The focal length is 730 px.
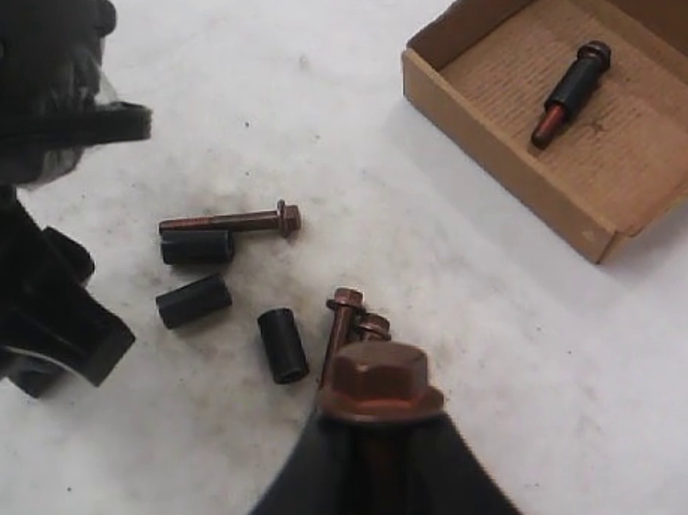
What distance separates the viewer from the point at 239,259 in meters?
0.39

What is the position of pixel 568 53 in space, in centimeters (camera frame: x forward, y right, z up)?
(44.1, 13.6, 12.4)

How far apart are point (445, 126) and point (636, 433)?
19.1 centimetres

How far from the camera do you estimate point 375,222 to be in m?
0.40

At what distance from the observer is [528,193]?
0.39 metres

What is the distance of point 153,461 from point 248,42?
0.25m

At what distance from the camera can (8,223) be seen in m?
0.24

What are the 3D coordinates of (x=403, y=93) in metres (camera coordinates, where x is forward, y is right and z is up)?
(0.434, 0.035, 0.097)

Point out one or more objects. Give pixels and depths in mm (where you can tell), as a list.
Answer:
- copper bolt (381, 384): 111 mm
- cardboard box (499, 116)

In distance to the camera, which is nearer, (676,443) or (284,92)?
(676,443)

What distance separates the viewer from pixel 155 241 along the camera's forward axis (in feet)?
1.31

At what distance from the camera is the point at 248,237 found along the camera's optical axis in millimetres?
398

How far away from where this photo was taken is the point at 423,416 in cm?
11.0

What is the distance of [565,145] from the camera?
1.358 feet

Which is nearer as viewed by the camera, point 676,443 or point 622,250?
point 676,443

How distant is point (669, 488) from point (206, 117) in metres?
0.31

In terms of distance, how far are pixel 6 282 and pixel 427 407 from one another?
6.67 inches

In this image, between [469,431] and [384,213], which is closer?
[469,431]
